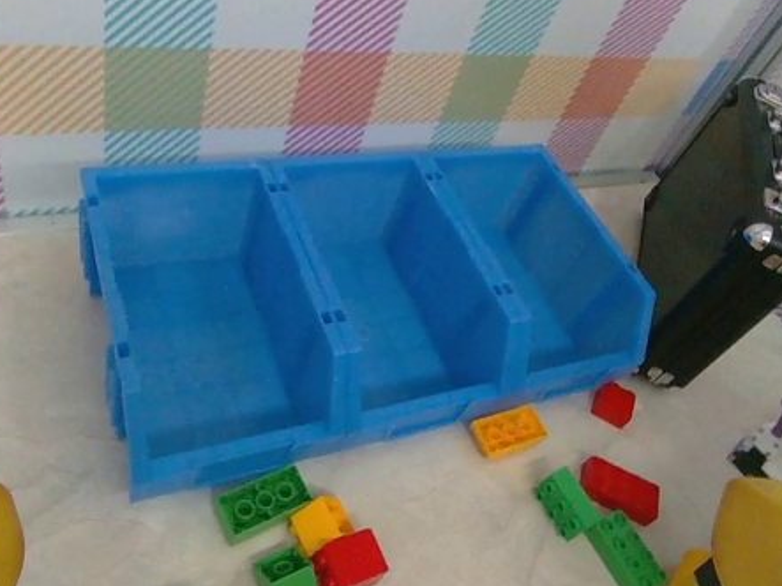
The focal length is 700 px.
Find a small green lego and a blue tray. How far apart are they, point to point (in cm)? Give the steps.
Small green lego: at (638, 572), depth ≈ 53.7 cm
Blue tray: at (320, 306), depth ≈ 50.6 cm
Offset across the image ≈ 32.4 cm
Depth offset = 53.7 − 50.6 = 3.1 cm
Distance = √(offset across the image² + depth offset²) = √(32.4² + 3.1²) = 32.5 cm
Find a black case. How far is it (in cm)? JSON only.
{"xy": [731, 228], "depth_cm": 58.6}
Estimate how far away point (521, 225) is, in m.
0.75
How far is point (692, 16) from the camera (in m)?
0.80
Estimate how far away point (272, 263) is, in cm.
57.3
